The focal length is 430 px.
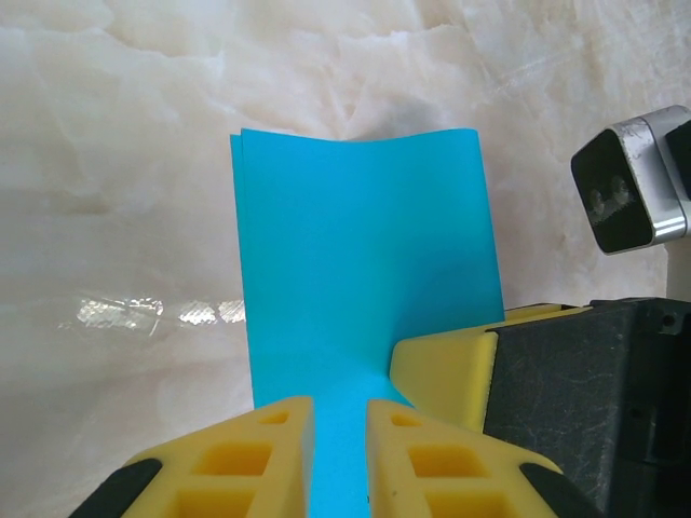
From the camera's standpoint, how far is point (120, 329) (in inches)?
4.13

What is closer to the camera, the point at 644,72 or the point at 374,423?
the point at 374,423

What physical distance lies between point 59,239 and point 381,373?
0.10 m

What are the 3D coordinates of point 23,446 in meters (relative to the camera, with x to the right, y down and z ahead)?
(-0.070, 0.041, 0.093)

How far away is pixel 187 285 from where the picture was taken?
11.5cm

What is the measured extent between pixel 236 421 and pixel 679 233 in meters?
0.13

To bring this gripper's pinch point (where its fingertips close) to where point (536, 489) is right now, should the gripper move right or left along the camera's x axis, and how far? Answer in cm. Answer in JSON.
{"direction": "right", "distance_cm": 2.6}

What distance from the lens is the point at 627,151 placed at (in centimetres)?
12.1

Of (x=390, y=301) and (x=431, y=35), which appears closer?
(x=390, y=301)

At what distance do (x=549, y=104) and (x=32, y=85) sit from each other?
9.58 inches

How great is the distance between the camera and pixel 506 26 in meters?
0.21

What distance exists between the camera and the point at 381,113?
0.523 feet

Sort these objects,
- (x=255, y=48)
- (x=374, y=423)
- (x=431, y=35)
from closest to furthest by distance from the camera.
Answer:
(x=374, y=423) < (x=255, y=48) < (x=431, y=35)

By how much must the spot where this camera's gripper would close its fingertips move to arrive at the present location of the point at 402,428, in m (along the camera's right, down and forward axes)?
(0.010, -0.005, -0.020)

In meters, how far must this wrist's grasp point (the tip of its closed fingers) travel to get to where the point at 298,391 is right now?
0.04

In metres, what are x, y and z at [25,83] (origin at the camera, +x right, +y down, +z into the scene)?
(-0.070, -0.040, 0.094)

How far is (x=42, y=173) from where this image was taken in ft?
0.31

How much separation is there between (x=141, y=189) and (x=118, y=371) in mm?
46

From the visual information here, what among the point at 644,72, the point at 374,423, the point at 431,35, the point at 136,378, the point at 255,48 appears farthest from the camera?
the point at 644,72

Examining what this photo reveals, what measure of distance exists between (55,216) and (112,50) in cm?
4.4

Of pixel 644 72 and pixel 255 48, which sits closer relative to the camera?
pixel 255 48

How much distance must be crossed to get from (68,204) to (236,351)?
57 mm

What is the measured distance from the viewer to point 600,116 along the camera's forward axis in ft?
0.93

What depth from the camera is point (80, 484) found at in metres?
0.10

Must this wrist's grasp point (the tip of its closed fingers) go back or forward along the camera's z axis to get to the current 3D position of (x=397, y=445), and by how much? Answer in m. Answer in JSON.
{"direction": "back", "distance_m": 0.025}

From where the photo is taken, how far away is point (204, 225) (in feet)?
0.39

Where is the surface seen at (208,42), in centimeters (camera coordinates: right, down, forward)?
(-3.7, -6.3, 12.0)
